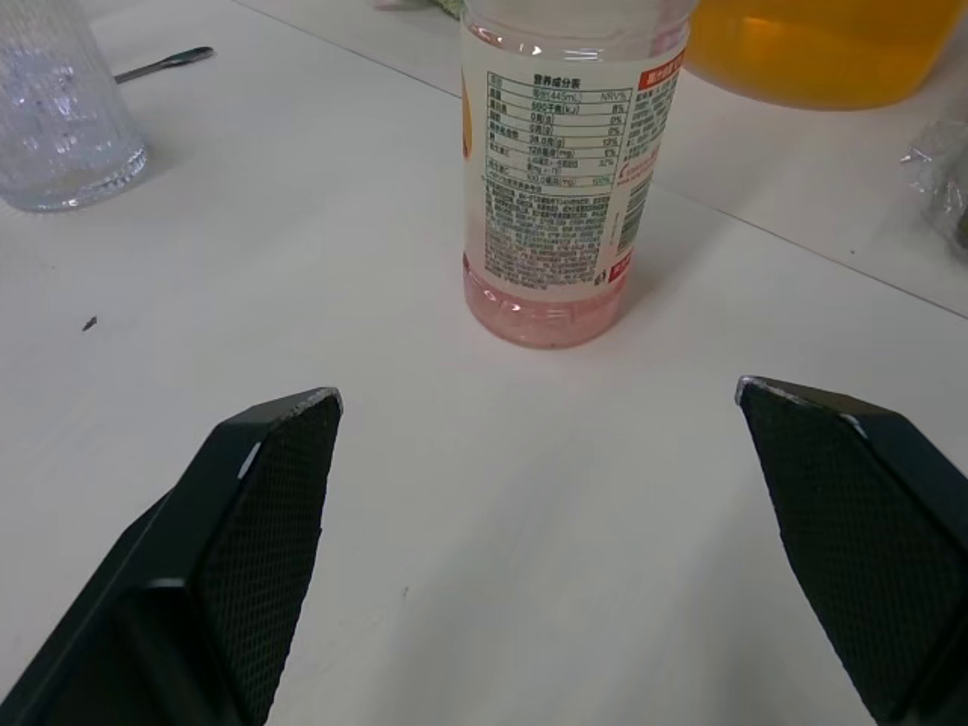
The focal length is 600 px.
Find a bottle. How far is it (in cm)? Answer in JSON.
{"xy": [569, 79], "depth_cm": 15.1}
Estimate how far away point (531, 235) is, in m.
0.188
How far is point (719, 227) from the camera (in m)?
0.263
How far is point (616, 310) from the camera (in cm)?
22.3
